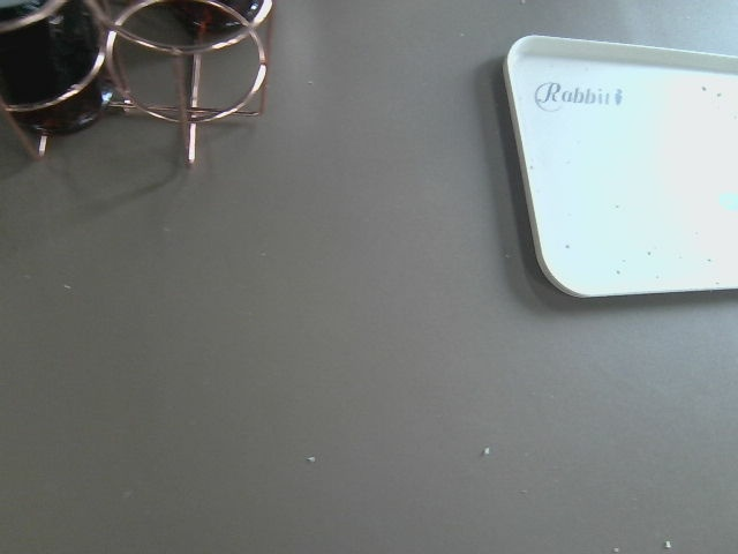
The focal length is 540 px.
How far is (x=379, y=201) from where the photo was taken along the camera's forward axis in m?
0.367

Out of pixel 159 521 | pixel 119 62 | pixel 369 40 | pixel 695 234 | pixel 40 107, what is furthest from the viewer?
pixel 695 234

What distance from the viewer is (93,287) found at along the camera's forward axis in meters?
0.300

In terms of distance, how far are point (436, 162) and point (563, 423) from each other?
7.89 inches

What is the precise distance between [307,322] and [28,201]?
0.173 m

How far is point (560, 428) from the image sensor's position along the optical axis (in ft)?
1.164

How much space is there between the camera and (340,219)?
13.97 inches

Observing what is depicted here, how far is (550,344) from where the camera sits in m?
0.372

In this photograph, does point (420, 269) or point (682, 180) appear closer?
point (420, 269)

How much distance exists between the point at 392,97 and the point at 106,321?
24.7 cm

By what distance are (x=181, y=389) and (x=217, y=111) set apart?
179mm

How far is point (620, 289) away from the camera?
0.397m

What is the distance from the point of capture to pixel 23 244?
296mm

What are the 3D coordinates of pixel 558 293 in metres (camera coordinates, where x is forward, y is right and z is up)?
(0.386, 0.136, -0.010)

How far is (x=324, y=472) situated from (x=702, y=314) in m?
0.319

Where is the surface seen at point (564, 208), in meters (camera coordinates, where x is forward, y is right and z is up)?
(0.409, 0.149, 0.055)

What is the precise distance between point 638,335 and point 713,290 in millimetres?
88

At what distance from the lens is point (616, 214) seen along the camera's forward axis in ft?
1.384

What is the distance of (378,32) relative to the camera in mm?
410

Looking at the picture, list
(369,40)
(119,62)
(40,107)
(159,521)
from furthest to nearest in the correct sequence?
1. (369,40)
2. (119,62)
3. (40,107)
4. (159,521)

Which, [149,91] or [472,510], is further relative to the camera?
[149,91]

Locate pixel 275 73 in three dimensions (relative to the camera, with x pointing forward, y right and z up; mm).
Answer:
(374, -66, 144)

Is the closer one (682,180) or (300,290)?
(300,290)
